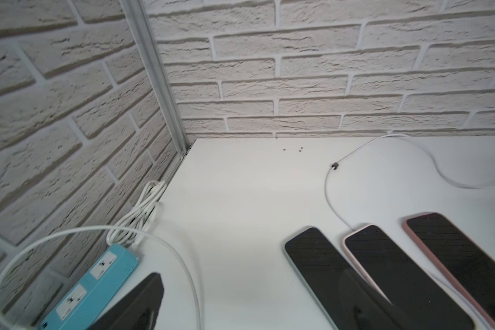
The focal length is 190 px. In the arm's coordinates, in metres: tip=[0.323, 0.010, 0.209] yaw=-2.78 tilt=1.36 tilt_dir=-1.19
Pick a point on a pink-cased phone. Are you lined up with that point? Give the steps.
Pink-cased phone: at (443, 269)
Spot straight below the gripper: below the image
Error right in the image ≈ 0.259 m
Error up in the image ≈ 0.084 m
Image right, in the arm's axes = (cos(yaw), sin(yaw)) = (cos(-2.78), sin(-2.78)) = (-0.935, -0.354)
Image up, in the arm's axes = (-sin(yaw), cos(yaw)) = (0.354, -0.935)
Move = error right * image right + error up * image up = 0.259 * (-0.935, -0.354) + 0.084 * (0.354, -0.935) = (-0.212, -0.170) m
Target = tip + move = (0.323, 0.010) + (-0.212, -0.170) = (0.111, -0.160) m
Distance to move = sqrt((-0.212)^2 + (-0.170)^2) = 0.272 m
Lined up (within 0.02 m)? 0.272 >= 0.02, so no
